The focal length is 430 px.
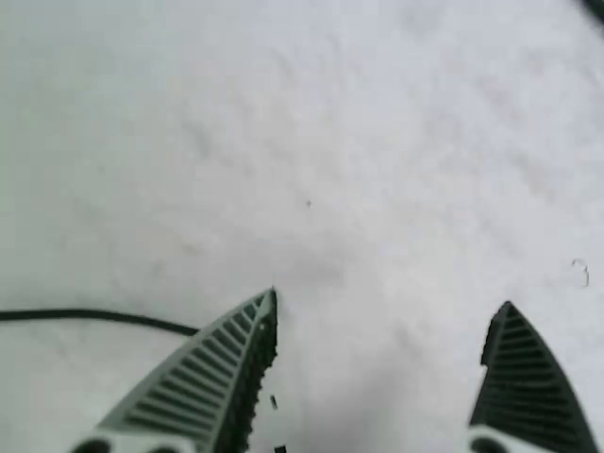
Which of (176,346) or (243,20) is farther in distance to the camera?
(176,346)

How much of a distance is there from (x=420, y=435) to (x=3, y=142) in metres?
0.226

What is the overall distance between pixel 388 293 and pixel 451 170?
0.192ft

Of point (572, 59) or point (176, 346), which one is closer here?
point (572, 59)

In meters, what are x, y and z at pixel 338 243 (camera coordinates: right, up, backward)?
(0.016, -0.007, -0.182)

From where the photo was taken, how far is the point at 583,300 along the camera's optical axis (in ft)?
0.602

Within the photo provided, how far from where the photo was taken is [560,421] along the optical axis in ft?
0.258

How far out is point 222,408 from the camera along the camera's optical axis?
0.283 feet

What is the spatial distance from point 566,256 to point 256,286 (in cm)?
13.2

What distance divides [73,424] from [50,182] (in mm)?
118

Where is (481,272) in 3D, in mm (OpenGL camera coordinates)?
(77, -19, -183)

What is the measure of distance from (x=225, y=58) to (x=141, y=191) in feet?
0.212

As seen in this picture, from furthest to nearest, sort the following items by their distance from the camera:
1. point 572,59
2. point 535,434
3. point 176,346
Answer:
point 176,346 → point 572,59 → point 535,434

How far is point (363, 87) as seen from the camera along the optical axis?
0.547 feet

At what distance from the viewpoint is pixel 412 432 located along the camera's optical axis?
0.656 feet

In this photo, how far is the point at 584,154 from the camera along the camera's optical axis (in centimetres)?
16.9

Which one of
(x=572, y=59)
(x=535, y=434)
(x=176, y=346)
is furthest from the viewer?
(x=176, y=346)

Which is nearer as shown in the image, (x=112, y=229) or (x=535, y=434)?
(x=535, y=434)

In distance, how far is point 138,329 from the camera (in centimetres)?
19.5

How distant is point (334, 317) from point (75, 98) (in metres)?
0.142

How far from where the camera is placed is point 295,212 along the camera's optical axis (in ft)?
0.590

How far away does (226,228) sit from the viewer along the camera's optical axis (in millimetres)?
183

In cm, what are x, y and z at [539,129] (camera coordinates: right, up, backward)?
(9.3, 3.8, -16.8)
